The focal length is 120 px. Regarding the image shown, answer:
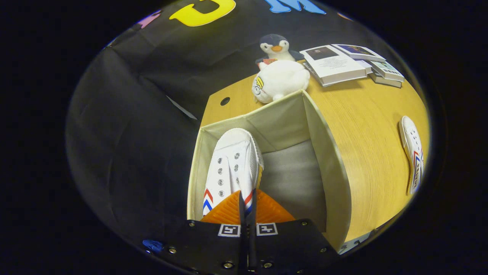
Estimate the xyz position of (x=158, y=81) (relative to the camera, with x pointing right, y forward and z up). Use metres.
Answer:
(-0.575, 0.558, 0.454)

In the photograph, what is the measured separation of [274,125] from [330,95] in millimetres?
254

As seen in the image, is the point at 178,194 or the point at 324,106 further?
the point at 178,194

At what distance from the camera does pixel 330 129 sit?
0.875 ft

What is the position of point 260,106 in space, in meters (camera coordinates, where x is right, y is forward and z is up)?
(0.045, 0.423, 0.146)

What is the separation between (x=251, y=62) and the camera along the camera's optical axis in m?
0.537

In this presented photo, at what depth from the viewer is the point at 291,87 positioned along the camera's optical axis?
300mm

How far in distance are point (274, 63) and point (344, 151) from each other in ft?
1.122

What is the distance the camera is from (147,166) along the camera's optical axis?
1.735ft

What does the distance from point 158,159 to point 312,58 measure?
37.05 inches

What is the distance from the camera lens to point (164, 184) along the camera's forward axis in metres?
0.585

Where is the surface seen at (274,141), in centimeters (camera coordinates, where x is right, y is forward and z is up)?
(5.8, 27.0, 0.2)

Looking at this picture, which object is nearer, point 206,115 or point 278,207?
point 278,207

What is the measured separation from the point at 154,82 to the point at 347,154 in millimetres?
1033

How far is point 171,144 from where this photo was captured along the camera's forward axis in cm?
69.4

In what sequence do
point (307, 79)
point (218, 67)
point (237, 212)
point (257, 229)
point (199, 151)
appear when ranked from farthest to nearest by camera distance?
point (218, 67)
point (307, 79)
point (199, 151)
point (237, 212)
point (257, 229)

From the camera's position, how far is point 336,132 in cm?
25.6

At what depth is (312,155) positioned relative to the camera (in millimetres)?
264

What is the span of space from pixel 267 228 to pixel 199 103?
2.957ft

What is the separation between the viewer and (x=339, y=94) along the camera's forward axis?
0.279 m

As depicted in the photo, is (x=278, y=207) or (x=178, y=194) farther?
(x=178, y=194)

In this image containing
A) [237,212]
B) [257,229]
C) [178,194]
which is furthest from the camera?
[178,194]

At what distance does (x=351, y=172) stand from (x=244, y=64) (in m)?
0.703
